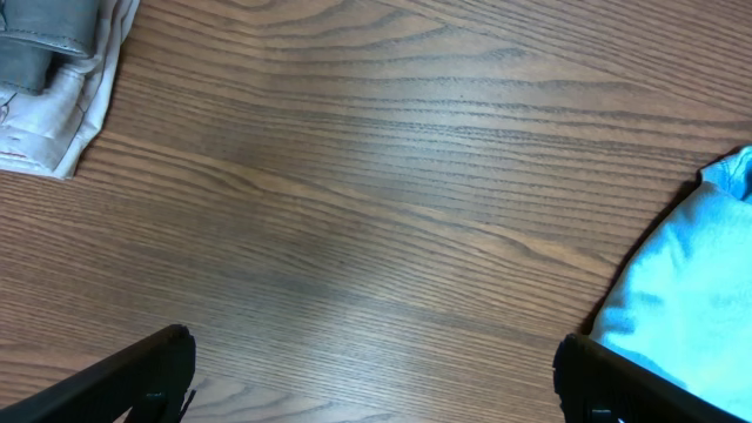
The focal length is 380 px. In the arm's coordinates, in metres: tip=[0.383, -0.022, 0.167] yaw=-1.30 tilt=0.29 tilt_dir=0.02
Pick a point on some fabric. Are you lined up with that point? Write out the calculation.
Fabric: pixel (675, 316)
Going straight down, the gripper lands at: (357, 218)
Offset right in the image ~ 0.235 m
Offset up in the image ~ -0.073 m
Image right, in the arm's axes = (cos(yaw), sin(yaw)) = (cos(-1.30), sin(-1.30)) = (0.267, -0.964)
Image up, in the arm's axes = (-sin(yaw), cos(yaw)) = (0.964, 0.267)
Move = offset right * image right + offset up * image up = 0.235 * (0.267, -0.964) + (-0.073) * (0.964, 0.267) = (-0.008, -0.246) m
Target = tip + move = (0.383, -0.022) + (-0.008, -0.246) = (0.375, -0.268) m
Length of the move = sqrt((-0.008)**2 + (-0.246)**2) = 0.246 m
Lined up (within 0.02 m)? 0.246 >= 0.02, so no
